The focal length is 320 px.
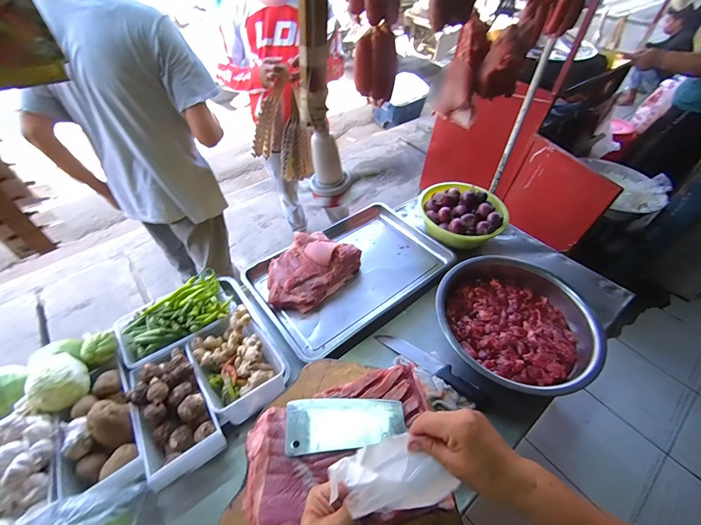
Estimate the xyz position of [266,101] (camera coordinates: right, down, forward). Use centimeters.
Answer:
(-32.7, -63.0, 123.7)

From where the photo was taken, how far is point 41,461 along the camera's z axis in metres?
0.550

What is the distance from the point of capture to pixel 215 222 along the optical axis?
50.89 inches

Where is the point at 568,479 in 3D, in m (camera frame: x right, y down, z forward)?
(0.817, 0.816, 1.186)

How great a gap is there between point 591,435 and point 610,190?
106.3cm

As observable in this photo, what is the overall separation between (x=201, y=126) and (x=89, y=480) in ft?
3.037

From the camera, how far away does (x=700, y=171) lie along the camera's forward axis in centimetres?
136.0

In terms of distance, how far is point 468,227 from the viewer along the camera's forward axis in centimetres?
99.6

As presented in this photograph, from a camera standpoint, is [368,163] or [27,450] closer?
[27,450]

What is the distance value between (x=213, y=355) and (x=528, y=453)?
49.66 inches

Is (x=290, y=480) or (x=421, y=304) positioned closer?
(x=290, y=480)

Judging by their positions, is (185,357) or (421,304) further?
(421,304)

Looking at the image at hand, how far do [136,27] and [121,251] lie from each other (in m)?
1.750

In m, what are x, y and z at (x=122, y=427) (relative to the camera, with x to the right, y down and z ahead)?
(-0.428, 0.312, 0.594)

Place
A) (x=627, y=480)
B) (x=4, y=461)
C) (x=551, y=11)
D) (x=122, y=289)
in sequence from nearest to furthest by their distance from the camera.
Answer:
(x=4, y=461), (x=551, y=11), (x=627, y=480), (x=122, y=289)

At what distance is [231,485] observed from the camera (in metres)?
0.647

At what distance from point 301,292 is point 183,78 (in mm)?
712

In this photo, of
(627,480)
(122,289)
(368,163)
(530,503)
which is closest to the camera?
(530,503)

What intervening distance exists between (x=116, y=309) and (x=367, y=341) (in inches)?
64.47

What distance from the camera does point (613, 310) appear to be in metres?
0.960

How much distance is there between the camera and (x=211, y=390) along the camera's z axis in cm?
67.8

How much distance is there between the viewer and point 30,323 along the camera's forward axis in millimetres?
1732

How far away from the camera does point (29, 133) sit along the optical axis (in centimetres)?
93.8
